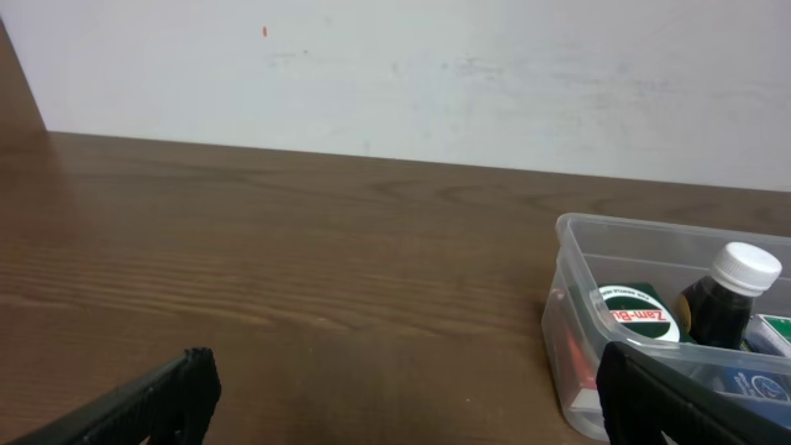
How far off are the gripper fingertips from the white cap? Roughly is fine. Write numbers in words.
two hundred forty-nine millimetres
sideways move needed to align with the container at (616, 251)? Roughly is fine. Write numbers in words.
right one hundred seventy-one millimetres
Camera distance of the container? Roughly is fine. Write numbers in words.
three hundred twelve millimetres
